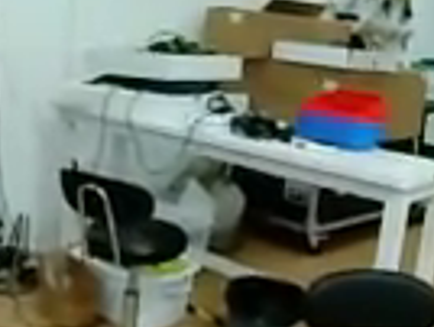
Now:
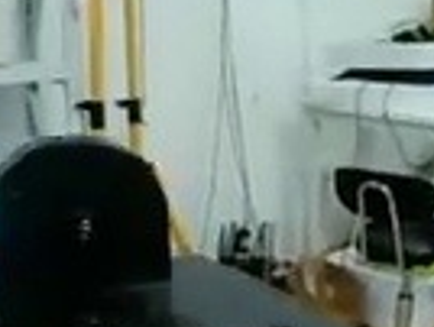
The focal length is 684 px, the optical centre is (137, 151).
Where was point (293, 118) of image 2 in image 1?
[49, 116]
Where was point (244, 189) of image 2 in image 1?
out of view
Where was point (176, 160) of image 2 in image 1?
out of view
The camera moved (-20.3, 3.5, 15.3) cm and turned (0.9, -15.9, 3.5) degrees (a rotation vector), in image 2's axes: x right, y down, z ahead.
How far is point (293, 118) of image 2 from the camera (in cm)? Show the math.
In image 1: (49, 116)
Lens distortion: small
With the camera's turn undone = (49, 116) rotated by (-0.9, 15.9, -3.5) degrees = (238, 126)
Shift in x = 238 - 293 = -55 px
Pixels from centre = 238 - 137 = 101 px
Depth = (focal length * move right - pixels from centre * move ahead) / shift = (684 * (-20.3) - 101 * 15.3) / (-55) = (-13885.2 - 1545.3) / (-55) = -15430.5 / (-55) = 280.6 cm
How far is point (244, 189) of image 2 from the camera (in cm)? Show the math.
In image 1: out of view, so can't triangulate
Depth by eye ≈ 279.1 cm
